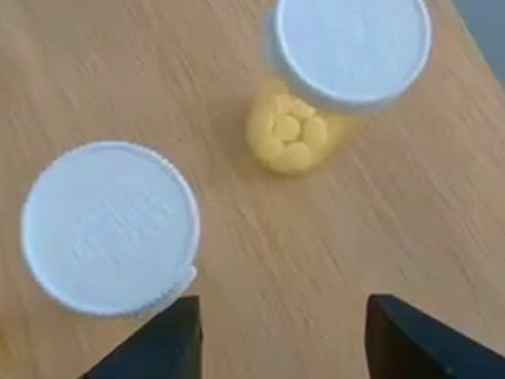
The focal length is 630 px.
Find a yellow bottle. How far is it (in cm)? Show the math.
Position in the image: (109, 228)
Edge pixels: (20, 229), (199, 229)
Apparent size = 199 - 20 = 179 px
Real size: about 2.6 cm
Depth = focal length * real size / apparent size = 630 * 2.6 / 179 = 9.2 cm
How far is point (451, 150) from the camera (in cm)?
16.7
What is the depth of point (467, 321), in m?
0.16
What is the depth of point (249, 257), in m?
0.16
